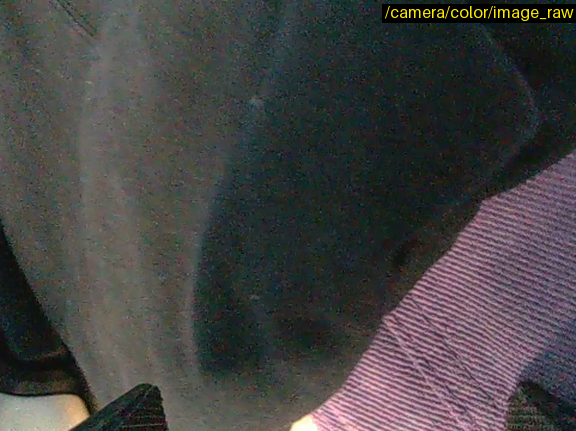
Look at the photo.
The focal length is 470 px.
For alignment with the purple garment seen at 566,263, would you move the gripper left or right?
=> right
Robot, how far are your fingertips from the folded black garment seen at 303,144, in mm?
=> 53
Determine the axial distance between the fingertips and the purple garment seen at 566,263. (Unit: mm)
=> 13
